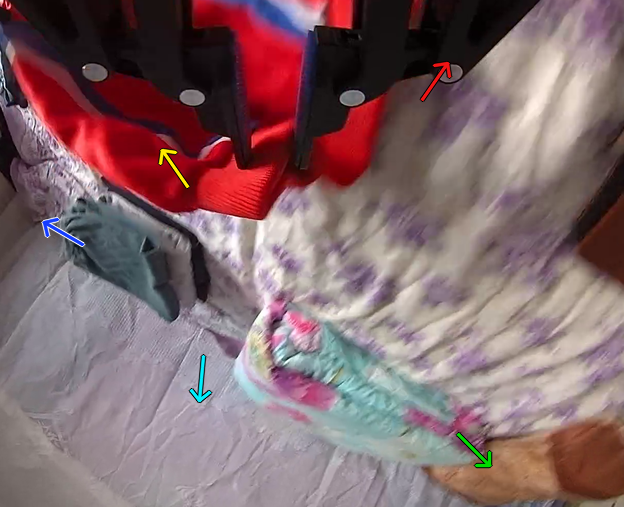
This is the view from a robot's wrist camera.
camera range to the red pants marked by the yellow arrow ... 5 inches
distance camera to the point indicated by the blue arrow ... 30 inches
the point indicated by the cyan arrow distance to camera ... 28 inches
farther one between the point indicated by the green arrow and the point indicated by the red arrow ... The point indicated by the green arrow
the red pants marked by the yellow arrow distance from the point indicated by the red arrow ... 5 inches
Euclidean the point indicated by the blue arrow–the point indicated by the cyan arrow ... 30 inches
